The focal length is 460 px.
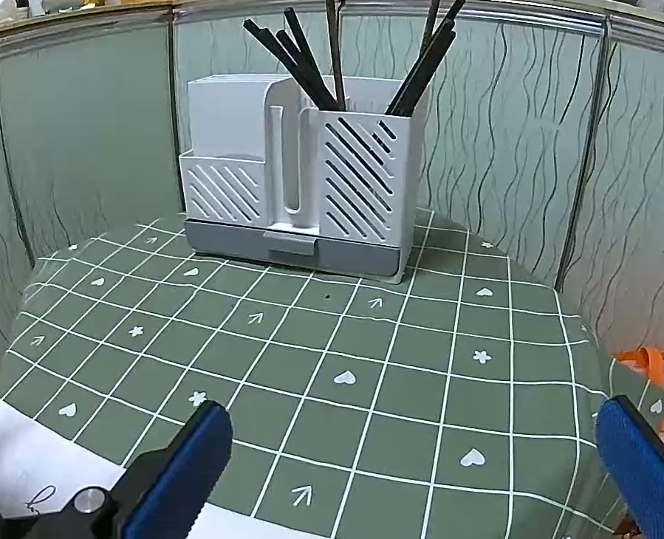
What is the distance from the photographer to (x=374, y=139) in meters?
0.371

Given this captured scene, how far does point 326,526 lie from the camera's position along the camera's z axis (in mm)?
225

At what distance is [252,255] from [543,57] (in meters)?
0.508

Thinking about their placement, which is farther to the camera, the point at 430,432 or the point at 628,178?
the point at 628,178

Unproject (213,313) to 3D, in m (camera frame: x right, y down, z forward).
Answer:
(-0.107, 0.038, 0.397)

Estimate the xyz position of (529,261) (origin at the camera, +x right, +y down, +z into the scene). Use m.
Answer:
(0.339, -0.016, 0.733)

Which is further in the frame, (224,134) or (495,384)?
(224,134)

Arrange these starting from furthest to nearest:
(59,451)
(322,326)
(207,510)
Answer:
(322,326) → (59,451) → (207,510)

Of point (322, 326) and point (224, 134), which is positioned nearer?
point (322, 326)

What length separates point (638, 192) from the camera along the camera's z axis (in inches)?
22.42

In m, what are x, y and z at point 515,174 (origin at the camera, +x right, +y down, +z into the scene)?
(0.293, -0.156, 0.680)

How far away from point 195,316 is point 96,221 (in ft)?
2.205

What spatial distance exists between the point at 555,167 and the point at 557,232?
11.2 cm

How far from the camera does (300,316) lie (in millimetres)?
391

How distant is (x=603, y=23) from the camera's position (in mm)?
501

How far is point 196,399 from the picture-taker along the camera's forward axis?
308 millimetres

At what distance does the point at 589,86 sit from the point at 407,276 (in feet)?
1.395

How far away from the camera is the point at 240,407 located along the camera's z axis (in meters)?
0.303

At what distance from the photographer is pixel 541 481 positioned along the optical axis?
0.236 meters

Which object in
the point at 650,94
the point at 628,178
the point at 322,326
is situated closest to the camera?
the point at 322,326

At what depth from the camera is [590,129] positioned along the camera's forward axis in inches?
22.72

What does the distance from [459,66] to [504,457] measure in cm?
60.3

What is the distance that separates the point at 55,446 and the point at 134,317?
0.152m
